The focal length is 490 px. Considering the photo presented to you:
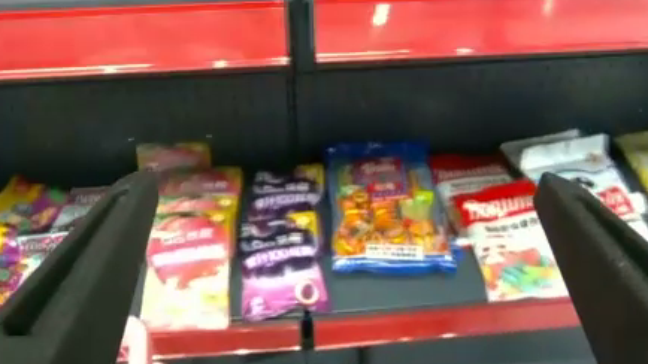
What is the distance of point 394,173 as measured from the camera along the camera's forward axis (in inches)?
28.91

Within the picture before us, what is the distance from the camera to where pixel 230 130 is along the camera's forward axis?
2.491 ft

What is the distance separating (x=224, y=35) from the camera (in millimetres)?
313

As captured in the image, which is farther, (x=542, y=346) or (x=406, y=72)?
(x=542, y=346)

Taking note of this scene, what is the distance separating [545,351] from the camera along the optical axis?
101.2 cm

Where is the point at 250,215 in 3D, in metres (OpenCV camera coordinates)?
(-0.109, 0.051, 0.711)

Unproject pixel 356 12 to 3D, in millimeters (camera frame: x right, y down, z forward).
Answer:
(20, -106, 312)

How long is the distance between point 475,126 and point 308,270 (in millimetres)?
378

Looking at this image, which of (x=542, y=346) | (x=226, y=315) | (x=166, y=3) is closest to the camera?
(x=166, y=3)

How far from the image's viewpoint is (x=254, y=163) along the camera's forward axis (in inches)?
31.86

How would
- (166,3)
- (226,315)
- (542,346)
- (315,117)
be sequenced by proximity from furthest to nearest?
(542,346), (315,117), (226,315), (166,3)

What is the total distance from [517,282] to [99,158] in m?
0.652

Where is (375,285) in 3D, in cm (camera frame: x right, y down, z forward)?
(6.7, 13.7, 63.0)

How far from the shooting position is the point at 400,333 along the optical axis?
0.625 m

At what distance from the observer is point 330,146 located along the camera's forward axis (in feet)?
2.572

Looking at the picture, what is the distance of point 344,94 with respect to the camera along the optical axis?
732 millimetres

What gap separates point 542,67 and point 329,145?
34.0 centimetres

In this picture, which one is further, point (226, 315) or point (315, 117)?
point (315, 117)

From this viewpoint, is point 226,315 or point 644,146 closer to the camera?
point 226,315

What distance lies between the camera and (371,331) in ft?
2.018

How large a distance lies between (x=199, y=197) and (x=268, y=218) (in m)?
0.109

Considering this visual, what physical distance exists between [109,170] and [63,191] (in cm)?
7.8

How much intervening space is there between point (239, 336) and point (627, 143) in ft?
2.328
